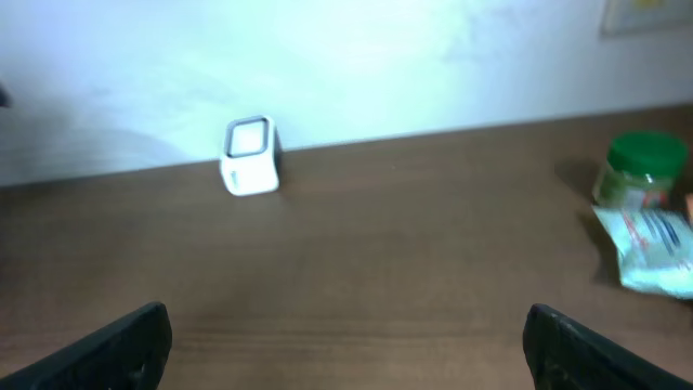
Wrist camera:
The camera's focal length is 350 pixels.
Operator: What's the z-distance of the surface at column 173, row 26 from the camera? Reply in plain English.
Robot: In this image, the depth of the surface at column 173, row 26 is roughly 58.6 cm.
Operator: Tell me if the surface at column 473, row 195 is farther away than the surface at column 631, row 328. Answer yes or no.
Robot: Yes.
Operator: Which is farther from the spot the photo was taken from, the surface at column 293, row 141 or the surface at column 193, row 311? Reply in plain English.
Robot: As for the surface at column 293, row 141 and the surface at column 193, row 311, the farther away is the surface at column 293, row 141.
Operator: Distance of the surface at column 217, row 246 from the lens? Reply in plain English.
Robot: In camera coordinates, the surface at column 217, row 246 has a depth of 51.5 cm.
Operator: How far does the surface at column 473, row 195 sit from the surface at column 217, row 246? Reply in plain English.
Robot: A straight line from the surface at column 217, row 246 to the surface at column 473, row 195 would be 37.9 cm long.
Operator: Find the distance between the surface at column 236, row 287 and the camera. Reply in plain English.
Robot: Looking through the camera, the surface at column 236, row 287 is about 44.4 cm away.
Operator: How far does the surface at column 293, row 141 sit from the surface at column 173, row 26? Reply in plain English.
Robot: The straight-line distance between the surface at column 173, row 26 and the surface at column 293, row 141 is 28.1 cm.
